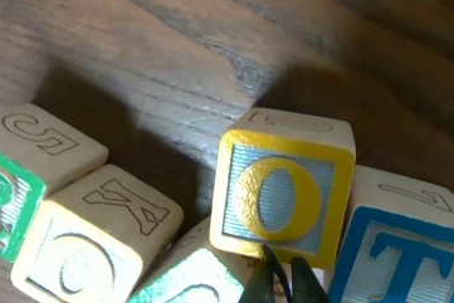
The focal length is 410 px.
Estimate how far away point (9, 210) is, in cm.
10.2
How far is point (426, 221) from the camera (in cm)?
8.8
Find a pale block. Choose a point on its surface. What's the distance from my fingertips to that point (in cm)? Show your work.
Where the fingertips would meet: pixel (270, 296), depth ≈ 9.5 cm
Pale block: pixel (288, 150), depth ≈ 8.8 cm
Forward = object depth − fingertip depth = 8.8 − 9.5 = -0.7 cm
Right of the fingertips ≈ 0.4 cm
Down from the fingertips ≈ -3.4 cm
Distance = √(forward² + right² + down²) = √((-0.7)² + 0.4² + (-3.4)²) = 3.5 cm
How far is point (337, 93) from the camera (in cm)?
11.3
